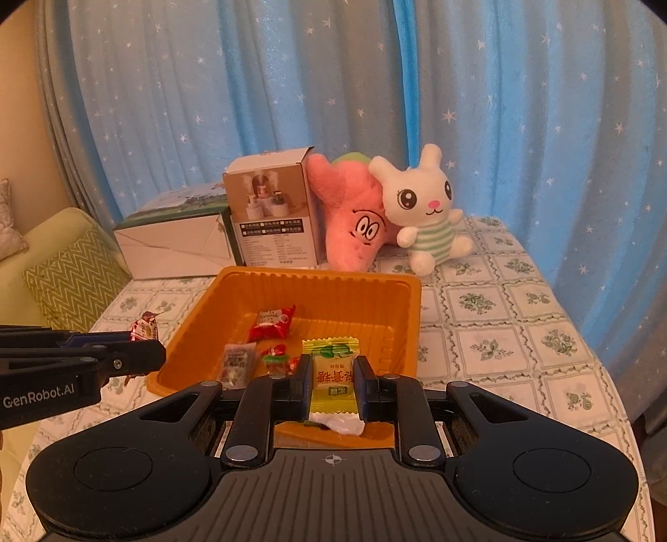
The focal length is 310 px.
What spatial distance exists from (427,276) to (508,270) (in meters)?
0.142

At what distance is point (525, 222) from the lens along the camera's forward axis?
640mm

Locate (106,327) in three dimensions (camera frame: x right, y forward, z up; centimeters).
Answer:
(-41.9, 46.1, -7.1)

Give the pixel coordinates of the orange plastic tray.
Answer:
(400, 317)

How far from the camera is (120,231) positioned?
0.506 metres

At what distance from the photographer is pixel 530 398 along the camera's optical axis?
28.2 centimetres

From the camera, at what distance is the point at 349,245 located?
468 mm

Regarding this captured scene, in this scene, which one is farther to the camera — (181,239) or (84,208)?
(84,208)

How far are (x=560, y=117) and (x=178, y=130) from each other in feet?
3.271

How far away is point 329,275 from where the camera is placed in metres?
0.386

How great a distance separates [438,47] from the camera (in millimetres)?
429

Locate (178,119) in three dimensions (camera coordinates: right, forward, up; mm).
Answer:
(-452, 735, 495)

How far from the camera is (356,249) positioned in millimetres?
466

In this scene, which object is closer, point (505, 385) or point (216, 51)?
point (505, 385)

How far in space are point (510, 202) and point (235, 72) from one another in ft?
2.521

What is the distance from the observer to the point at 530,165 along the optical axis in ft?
1.823

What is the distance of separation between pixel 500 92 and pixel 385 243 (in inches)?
15.52

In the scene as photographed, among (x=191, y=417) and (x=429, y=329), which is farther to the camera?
(x=429, y=329)
